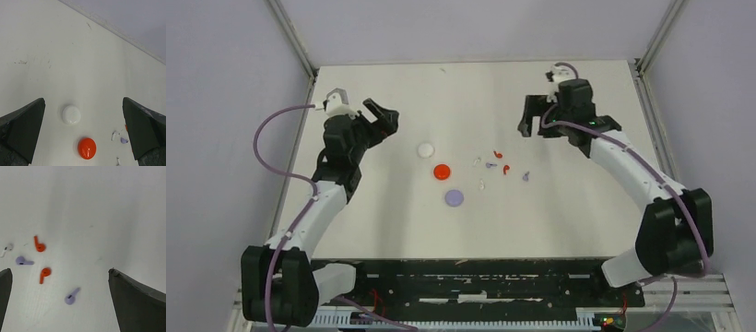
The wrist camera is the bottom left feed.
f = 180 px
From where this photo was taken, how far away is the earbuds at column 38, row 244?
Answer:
It's 30.9 centimeters away.
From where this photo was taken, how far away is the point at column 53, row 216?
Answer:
It's 31.1 centimeters away.
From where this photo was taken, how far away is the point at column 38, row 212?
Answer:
It's 31.5 centimeters away.
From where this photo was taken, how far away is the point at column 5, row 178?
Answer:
It's 32.4 centimeters away.
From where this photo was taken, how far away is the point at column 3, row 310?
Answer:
It's 12.1 centimeters away.
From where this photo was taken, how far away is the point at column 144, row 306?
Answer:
It's 8.9 centimeters away.
